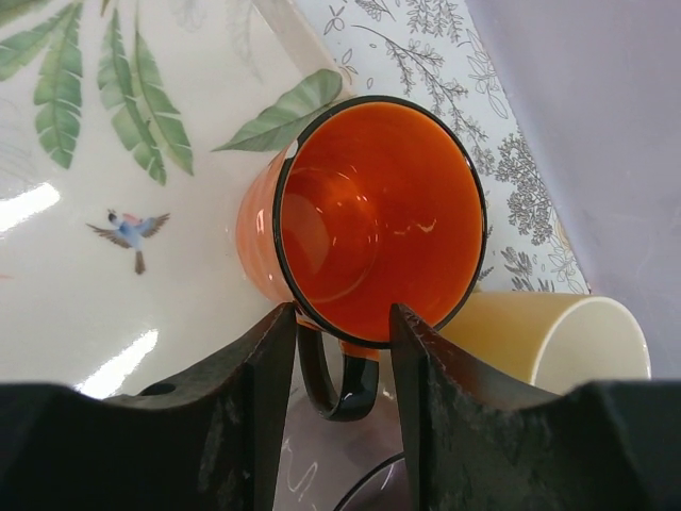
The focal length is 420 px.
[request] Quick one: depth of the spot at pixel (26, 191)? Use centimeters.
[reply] 18 cm or so.
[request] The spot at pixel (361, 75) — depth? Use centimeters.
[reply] The camera is 24 cm from the spot at pixel (361, 75).
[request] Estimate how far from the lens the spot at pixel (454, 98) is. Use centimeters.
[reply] It's roughly 27 cm from the lens.
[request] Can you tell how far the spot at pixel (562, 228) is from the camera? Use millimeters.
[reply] I'd say 317 mm.
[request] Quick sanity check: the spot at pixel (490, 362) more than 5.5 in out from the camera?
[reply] yes
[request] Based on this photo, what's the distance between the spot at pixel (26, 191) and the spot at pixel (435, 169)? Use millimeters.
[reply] 175 mm
